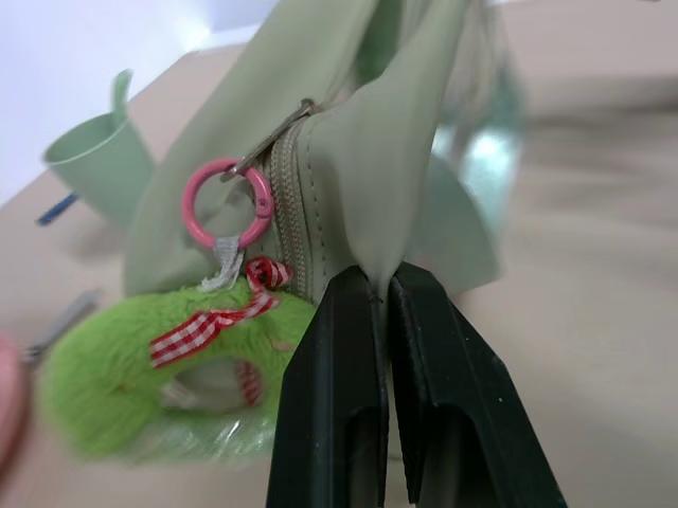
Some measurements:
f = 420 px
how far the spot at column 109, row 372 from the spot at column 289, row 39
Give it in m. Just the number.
0.106

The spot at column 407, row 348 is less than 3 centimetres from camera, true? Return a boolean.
False

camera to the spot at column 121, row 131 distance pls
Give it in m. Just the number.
0.313

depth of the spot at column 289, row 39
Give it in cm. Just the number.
12.8

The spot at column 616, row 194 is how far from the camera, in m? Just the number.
0.271

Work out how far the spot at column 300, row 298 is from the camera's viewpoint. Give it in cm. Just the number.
10.7

